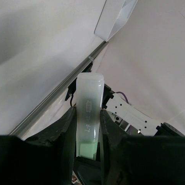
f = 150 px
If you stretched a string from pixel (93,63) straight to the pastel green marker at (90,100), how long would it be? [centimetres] 56.8 cm
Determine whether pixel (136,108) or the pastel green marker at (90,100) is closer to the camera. The pastel green marker at (90,100)
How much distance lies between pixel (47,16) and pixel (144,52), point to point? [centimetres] 61.5 cm
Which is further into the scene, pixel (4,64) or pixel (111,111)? Pixel (111,111)
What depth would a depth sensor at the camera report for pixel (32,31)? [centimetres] 19.0 cm
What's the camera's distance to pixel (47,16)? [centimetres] 19.9 cm
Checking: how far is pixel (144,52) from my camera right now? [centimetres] 72.2 cm
